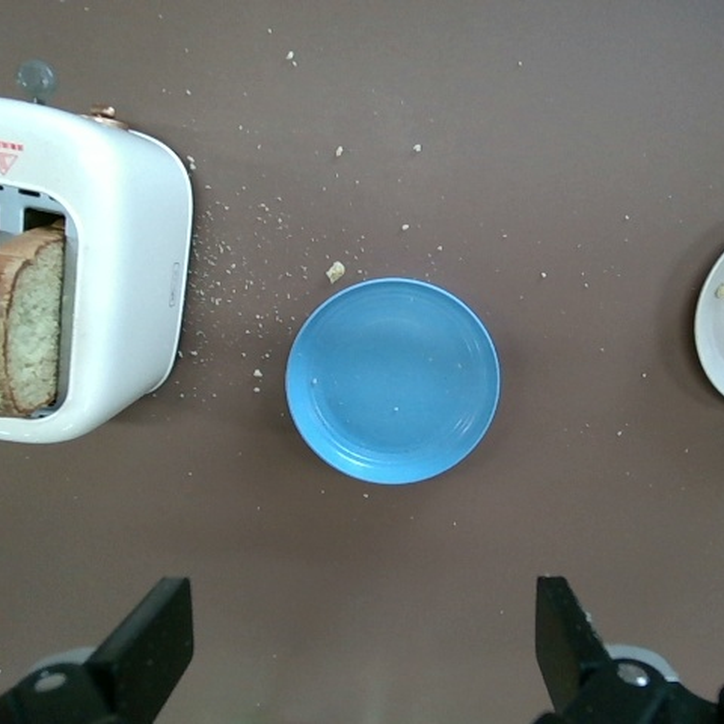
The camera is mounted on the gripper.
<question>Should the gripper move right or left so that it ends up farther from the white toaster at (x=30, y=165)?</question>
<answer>right</answer>
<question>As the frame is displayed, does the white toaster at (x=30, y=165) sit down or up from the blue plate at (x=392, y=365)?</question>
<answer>up</answer>
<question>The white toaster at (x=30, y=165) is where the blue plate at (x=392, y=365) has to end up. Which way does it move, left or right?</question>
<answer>left</answer>
